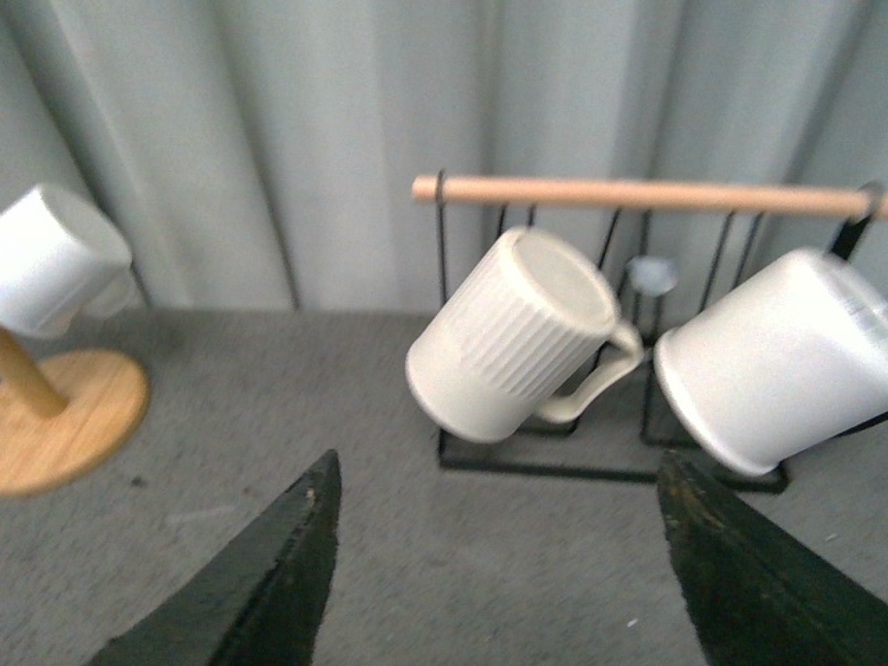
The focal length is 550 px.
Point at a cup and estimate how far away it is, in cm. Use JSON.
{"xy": [534, 308], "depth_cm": 25.5}
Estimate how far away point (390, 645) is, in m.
0.293
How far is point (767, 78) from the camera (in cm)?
35.7
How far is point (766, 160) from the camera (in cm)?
38.4
